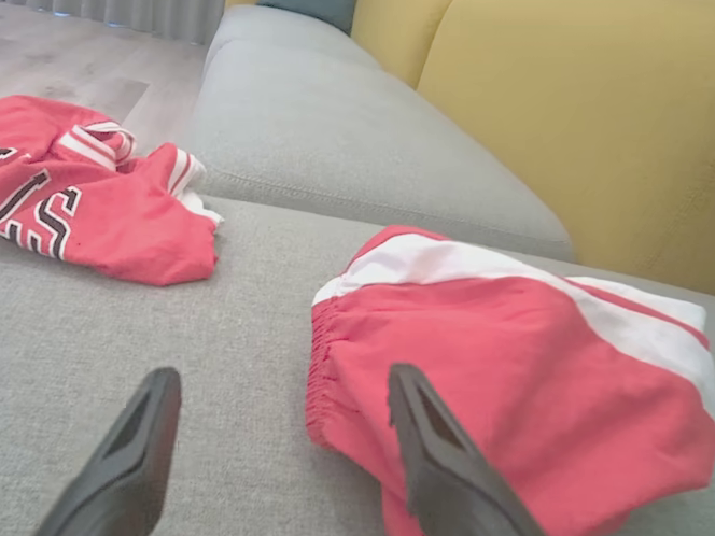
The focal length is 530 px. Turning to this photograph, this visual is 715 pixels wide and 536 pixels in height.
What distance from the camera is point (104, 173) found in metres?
0.342

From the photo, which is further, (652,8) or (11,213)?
(652,8)

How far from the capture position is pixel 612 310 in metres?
0.253

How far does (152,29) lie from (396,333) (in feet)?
12.639

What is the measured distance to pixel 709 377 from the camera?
25.4 centimetres

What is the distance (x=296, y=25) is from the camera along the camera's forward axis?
2.101 meters

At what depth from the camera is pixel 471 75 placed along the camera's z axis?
1.352 metres

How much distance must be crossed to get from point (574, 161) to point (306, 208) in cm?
47.9

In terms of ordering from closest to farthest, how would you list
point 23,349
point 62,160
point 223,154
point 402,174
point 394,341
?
point 394,341
point 23,349
point 62,160
point 223,154
point 402,174

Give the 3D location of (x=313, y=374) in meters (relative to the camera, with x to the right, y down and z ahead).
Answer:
(-0.019, 0.047, 0.230)

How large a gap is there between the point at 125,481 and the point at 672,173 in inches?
31.51

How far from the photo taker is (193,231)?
12.76 inches

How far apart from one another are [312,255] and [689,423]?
0.812 feet

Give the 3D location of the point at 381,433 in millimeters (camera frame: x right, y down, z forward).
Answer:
(8, 57, 178)

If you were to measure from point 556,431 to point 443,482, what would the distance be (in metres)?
0.143

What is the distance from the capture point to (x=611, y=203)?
0.810 meters

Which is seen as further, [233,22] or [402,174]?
[233,22]

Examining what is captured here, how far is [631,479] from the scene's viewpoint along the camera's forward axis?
0.203 meters

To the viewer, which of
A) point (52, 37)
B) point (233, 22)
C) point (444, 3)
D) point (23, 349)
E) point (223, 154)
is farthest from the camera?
point (52, 37)

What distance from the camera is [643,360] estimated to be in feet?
0.801

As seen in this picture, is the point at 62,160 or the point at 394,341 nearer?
the point at 394,341

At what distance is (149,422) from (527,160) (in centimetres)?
102.4

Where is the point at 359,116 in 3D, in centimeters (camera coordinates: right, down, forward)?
(-0.1, -24.3, 89.7)
